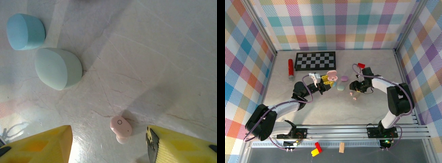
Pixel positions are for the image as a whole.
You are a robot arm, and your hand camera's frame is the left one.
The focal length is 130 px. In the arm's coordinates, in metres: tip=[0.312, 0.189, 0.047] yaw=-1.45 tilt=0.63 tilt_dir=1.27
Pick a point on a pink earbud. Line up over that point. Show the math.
Pink earbud: at (120, 127)
Spot straight below the gripper: (131, 112)
Offset right in the picture ≈ -0.004 m
Offset up in the picture ≈ -0.012 m
Picture right, in the arm's axes = (cos(yaw), sin(yaw)) = (cos(-1.45), sin(-1.45)) = (0.121, -0.993)
Picture up, in the arm's axes = (-sin(yaw), cos(yaw)) = (0.993, 0.121)
Move = offset right · picture right + offset up · picture up = -0.004 · (0.121, -0.993) + (-0.012) · (0.993, 0.121) = (-0.012, 0.003) m
Target = tip + move = (0.312, 0.189) + (-0.012, 0.003) = (0.300, 0.192) m
Distance to move = √((-0.012)² + 0.003²) = 0.012 m
Already lined up (within 0.02 m)? 0.012 < 0.02, so yes
